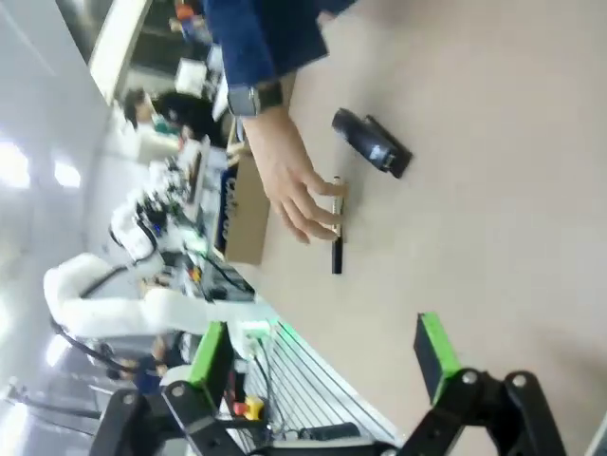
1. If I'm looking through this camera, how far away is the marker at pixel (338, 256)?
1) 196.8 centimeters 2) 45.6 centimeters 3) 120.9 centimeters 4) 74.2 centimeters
2
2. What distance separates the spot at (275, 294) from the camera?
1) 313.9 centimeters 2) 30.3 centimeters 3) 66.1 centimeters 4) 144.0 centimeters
3
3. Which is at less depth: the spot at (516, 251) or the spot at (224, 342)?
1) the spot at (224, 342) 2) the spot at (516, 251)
1
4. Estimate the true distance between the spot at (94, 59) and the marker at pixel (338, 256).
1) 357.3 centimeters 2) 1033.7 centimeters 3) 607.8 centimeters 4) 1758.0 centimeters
3
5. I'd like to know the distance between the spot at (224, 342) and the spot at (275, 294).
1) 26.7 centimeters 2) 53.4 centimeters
2
